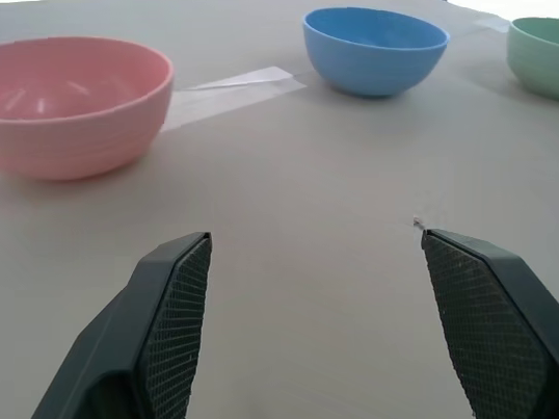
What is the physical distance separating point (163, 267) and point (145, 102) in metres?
0.181

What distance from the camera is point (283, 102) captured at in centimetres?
37.5

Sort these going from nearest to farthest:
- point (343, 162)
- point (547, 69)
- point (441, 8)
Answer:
point (343, 162) → point (547, 69) → point (441, 8)

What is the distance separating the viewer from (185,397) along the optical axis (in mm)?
78

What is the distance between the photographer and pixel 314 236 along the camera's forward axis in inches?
9.27

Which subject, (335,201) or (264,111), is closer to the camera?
(335,201)

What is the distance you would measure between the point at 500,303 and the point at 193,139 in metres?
0.273

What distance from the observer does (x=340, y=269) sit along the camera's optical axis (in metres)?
0.216

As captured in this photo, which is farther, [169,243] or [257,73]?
[257,73]

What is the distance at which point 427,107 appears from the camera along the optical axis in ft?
1.275

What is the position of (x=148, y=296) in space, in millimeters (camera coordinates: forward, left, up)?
(69, 22, -15)

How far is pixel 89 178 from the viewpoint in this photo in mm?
264

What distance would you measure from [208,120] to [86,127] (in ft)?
0.432

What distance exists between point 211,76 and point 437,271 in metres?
0.364

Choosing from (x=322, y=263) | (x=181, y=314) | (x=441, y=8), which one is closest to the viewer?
(x=181, y=314)

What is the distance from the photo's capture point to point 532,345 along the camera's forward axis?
0.200 ft

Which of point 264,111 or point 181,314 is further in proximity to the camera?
point 264,111

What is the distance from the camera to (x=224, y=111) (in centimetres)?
35.3

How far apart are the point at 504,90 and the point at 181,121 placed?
0.341 meters

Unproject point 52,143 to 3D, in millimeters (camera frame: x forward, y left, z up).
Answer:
(217, 120, 35)

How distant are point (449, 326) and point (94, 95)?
30.4cm

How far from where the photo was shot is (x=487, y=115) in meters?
0.384

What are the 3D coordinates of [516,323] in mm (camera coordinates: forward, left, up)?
(64, -37, -18)
